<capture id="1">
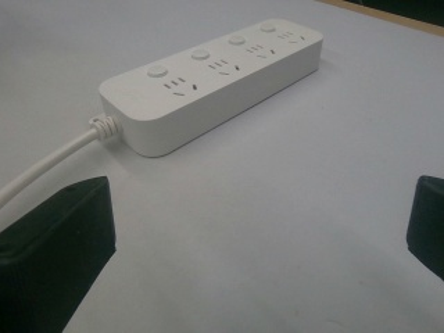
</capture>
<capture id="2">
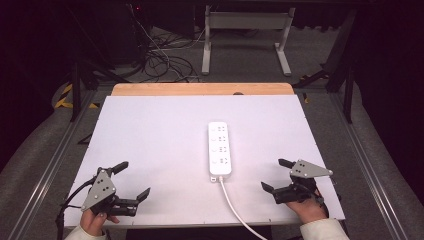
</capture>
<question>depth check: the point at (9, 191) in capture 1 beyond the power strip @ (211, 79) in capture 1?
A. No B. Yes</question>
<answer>A. No</answer>
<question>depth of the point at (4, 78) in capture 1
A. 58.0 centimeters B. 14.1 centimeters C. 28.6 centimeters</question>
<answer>C. 28.6 centimeters</answer>
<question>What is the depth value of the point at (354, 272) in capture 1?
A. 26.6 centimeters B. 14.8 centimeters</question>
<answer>B. 14.8 centimeters</answer>
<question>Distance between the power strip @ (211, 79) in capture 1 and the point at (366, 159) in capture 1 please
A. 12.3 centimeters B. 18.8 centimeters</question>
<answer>A. 12.3 centimeters</answer>
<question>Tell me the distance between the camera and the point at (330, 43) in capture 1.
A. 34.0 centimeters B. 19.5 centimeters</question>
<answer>A. 34.0 centimeters</answer>
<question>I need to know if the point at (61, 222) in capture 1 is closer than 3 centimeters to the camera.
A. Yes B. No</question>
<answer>B. No</answer>
